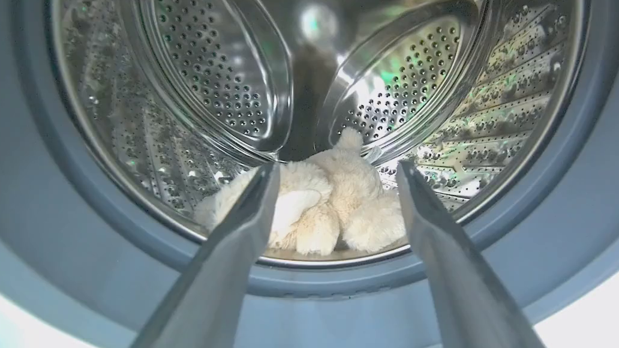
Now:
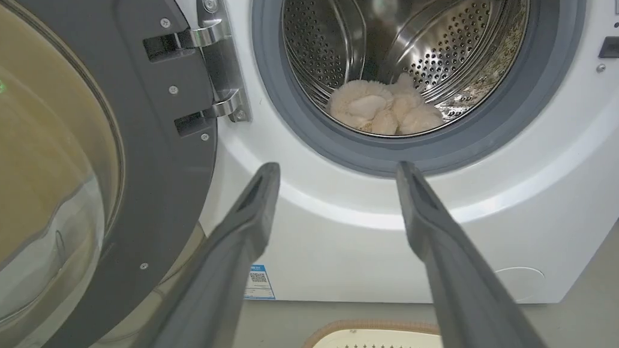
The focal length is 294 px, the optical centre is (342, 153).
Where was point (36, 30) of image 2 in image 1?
out of view
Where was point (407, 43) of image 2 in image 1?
[352, 79]
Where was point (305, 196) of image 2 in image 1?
out of view
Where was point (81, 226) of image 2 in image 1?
out of view
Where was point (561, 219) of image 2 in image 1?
out of view
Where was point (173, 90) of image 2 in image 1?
out of view
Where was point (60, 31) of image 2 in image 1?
out of view
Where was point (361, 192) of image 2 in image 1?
out of view
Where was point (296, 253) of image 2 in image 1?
out of view
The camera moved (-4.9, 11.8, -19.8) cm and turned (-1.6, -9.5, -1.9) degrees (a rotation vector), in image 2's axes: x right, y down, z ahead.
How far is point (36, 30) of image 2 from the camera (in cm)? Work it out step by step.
In image 1: out of view, so can't triangulate
Depth: about 19.1 cm
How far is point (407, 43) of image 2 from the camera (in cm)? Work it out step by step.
In image 1: (352, 79)
Lens distortion: small
Without the rotation = (352, 79) rotated by (1.6, 9.5, 1.9) degrees = (404, 70)
Disparity in y = 70 - 43 = 27 px
Pixels from centre = 70 - 153 = -83 px
Depth = (focal length * move down - pixels from centre * move ahead) / disparity = (294 * 11.8 - (-83) * (-19.8)) / 27 = (3469.2 - 1643.4) / 27 = 1825.8 / 27 = 67.6 cm
